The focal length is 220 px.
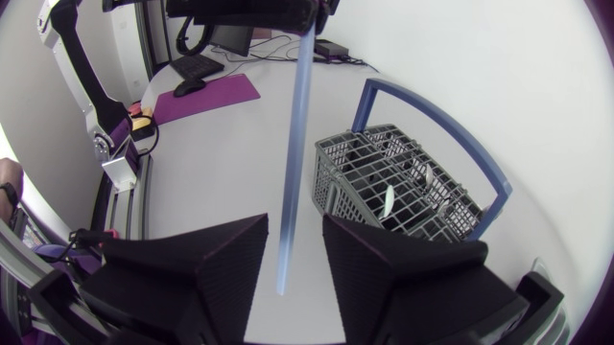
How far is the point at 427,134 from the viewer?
0.532 metres

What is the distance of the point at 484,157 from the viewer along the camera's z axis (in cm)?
13.2

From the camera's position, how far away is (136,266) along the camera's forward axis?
0.126 ft

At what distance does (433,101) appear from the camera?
0.675m

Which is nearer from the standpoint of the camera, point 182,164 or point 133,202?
point 133,202

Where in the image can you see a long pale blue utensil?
[297,144]

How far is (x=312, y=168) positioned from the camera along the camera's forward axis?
42.3 cm

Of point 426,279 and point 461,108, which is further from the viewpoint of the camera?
point 461,108

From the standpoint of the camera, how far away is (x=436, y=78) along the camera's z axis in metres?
0.627

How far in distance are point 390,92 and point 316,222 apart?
0.222 meters

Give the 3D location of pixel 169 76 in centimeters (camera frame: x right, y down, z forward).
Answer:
(-60.7, -40.3, 84.3)

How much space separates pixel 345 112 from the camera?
58.8 cm

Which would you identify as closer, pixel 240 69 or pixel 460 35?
pixel 460 35

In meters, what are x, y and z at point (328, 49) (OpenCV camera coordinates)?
(0.143, -0.531, 0.928)

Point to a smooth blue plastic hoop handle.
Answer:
(438, 117)

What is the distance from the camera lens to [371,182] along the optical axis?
243 mm

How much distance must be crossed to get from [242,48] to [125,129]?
0.637 m

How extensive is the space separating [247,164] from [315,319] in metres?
0.307

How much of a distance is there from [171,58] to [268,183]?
15.055 ft
